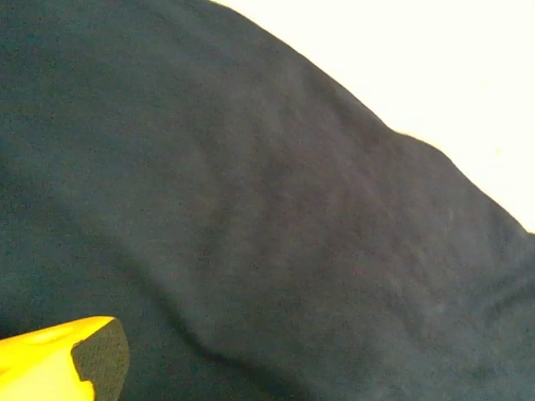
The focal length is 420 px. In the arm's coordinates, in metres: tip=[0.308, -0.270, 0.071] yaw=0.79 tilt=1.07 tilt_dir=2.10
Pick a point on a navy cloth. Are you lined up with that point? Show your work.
Navy cloth: at (310, 281)
Where the gripper would land, going straight down: (264, 374)
Gap right in the picture ≈ 0.015 m
Gap up in the picture ≈ 0.035 m
Picture right, in the arm's axes = (cos(yaw), sin(yaw)) = (cos(0.79), sin(0.79)) = (0.704, 0.710)
Picture up, in the arm's axes = (-sin(yaw), cos(yaw)) = (-0.710, 0.704)
Move = gap right × picture right + gap up × picture up = 0.015 × (0.704, 0.710) + 0.035 × (-0.710, 0.704) = (-0.014, 0.035) m
Target = tip + move = (0.308, -0.270) + (-0.014, 0.035) = (0.294, -0.235) m
Distance to move = √((-0.014)² + 0.035²) = 0.038 m
Lined up (within 0.02 m)? 0.038 ≥ 0.02, so no
